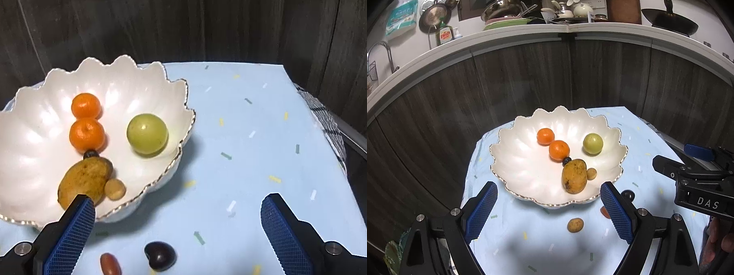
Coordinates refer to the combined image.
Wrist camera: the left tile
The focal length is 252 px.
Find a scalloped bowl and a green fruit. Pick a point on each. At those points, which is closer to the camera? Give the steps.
Scalloped bowl: at (27, 112), depth ≈ 33.8 cm
Green fruit: at (147, 134), depth ≈ 28.3 cm
Compare the depths: 28.3 < 33.8
Closer to the camera: green fruit
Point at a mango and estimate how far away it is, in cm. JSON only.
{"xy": [84, 176], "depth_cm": 25.1}
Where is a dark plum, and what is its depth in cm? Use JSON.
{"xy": [160, 256], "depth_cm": 20.3}
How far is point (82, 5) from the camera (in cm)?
47.3
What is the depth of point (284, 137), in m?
0.314
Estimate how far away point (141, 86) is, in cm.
36.1
